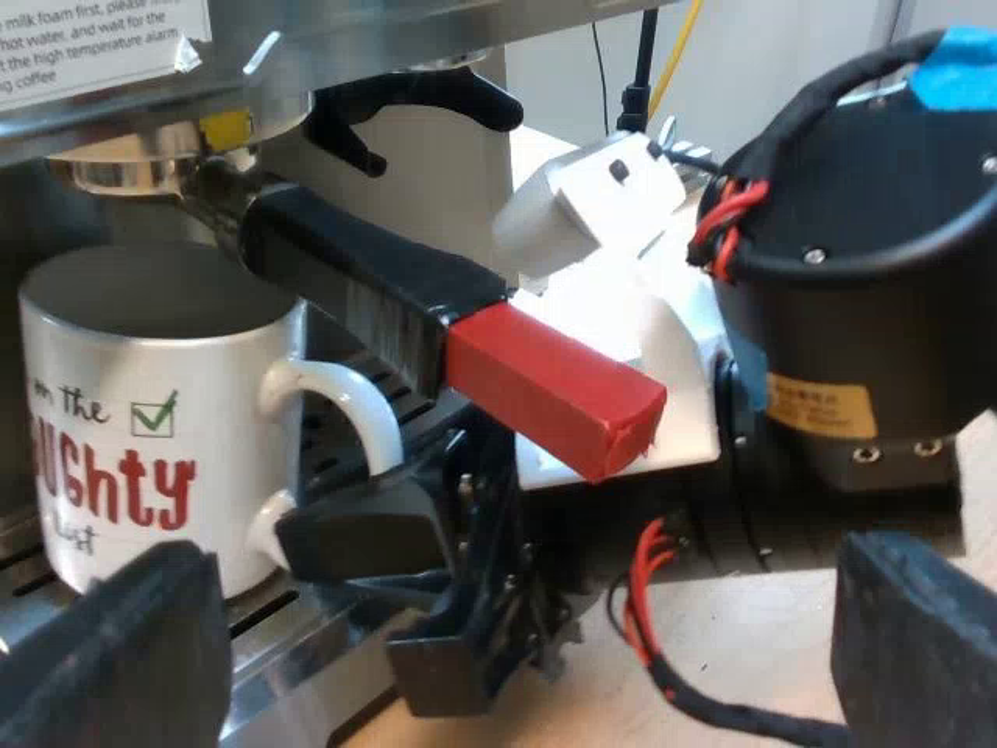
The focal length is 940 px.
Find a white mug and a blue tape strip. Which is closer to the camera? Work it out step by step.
White mug: at (167, 373), depth ~ 25.9 cm
Blue tape strip: at (957, 77), depth ~ 19.0 cm
Comparison: 19.0 < 25.9
Closer to the camera: blue tape strip
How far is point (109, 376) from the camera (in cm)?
25.8
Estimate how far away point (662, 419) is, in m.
0.222
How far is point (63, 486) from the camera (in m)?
0.278
